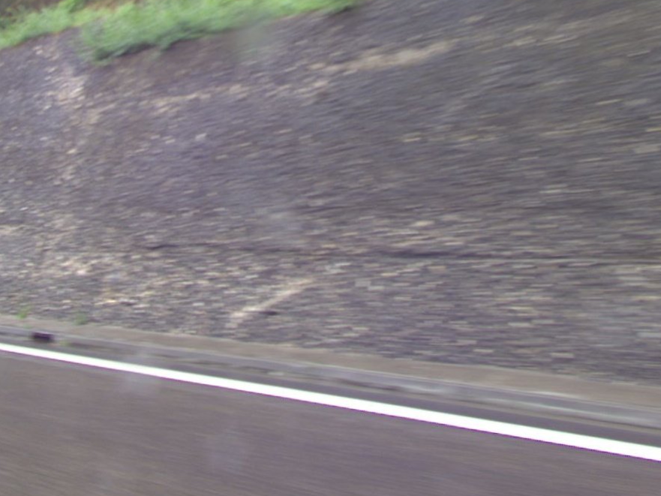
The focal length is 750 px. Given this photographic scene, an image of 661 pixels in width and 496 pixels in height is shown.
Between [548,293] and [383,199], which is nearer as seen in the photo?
[548,293]

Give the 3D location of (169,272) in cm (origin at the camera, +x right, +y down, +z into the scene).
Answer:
(-215, 32, 984)

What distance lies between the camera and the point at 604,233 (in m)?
7.17

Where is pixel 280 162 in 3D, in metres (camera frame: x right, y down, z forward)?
(-0.64, -1.03, 9.34)

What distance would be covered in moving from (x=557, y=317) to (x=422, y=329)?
4.19ft

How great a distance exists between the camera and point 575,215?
24.0 ft

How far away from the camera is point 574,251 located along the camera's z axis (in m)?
7.28

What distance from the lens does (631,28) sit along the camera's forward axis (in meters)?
7.53

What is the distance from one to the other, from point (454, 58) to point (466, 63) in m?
0.25

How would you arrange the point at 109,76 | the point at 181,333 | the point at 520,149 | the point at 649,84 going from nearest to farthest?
the point at 649,84
the point at 520,149
the point at 181,333
the point at 109,76

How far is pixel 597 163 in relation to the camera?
7.39m

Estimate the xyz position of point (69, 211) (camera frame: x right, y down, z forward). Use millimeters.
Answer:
(-4152, -563, 11437)

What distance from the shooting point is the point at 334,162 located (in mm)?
8838

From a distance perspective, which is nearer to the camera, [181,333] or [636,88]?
[636,88]

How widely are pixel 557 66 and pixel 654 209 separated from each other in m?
1.69

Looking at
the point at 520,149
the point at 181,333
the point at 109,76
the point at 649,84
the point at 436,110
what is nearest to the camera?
the point at 649,84

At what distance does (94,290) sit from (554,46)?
682cm

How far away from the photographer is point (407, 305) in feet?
26.2

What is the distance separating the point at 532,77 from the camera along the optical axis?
7962mm

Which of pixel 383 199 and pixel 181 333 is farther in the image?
pixel 181 333

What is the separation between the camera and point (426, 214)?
8141 millimetres

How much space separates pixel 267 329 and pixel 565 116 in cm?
387

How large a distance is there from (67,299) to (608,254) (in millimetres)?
7421
